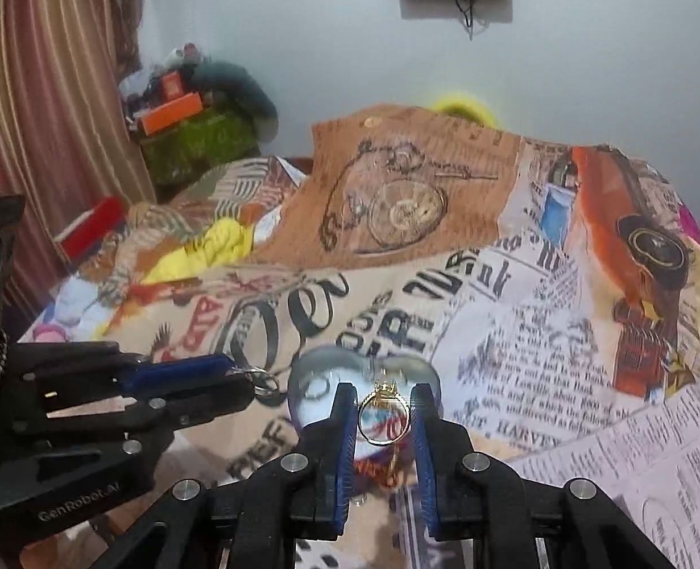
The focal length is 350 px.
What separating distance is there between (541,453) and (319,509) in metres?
0.19

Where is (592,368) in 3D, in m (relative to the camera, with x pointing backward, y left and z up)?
(-0.217, -0.186, -0.062)

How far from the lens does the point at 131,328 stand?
1.134 feet

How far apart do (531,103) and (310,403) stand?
1312mm

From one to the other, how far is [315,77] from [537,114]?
3.074ft

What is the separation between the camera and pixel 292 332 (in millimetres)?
326

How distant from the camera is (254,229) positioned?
696 mm

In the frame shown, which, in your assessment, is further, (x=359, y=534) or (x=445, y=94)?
(x=445, y=94)

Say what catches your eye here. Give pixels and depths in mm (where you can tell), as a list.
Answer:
- tin (309, 382): 232 mm
- gold ring (381, 417)

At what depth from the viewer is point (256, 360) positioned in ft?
1.01

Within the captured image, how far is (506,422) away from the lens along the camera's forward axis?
20.8 centimetres

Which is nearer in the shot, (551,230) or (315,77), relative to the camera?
(551,230)

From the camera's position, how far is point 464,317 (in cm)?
27.5

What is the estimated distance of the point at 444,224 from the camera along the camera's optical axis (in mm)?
482

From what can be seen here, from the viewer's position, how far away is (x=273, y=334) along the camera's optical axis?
0.32 meters

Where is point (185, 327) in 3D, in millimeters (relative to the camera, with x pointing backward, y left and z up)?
(-331, 169, -41)

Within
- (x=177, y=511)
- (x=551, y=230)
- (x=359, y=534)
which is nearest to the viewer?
(x=177, y=511)

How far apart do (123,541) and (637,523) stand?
24.8 cm
